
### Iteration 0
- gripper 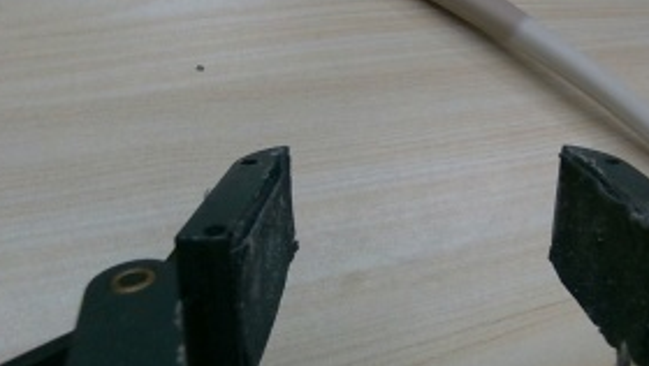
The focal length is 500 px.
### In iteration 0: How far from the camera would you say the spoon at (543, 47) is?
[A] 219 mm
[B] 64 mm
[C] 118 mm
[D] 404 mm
A


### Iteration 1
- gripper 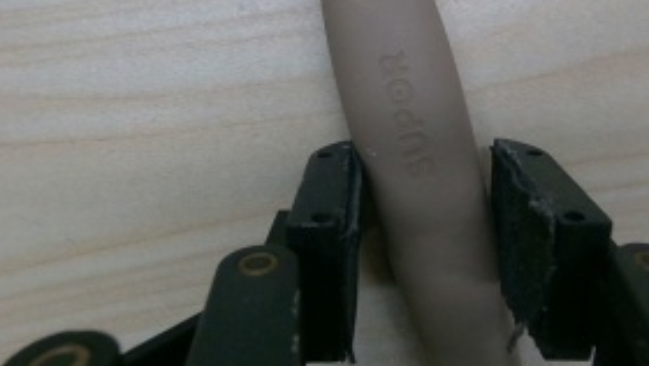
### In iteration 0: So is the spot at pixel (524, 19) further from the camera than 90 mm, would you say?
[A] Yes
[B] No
A

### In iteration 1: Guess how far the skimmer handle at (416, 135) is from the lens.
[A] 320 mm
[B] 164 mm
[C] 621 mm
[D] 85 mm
D

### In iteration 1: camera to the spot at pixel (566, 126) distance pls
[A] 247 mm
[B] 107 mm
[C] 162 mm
B

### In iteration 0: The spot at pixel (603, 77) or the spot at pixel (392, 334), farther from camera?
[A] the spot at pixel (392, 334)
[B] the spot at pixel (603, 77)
B

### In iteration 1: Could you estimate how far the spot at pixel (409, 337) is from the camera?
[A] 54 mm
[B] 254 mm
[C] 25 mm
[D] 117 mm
D

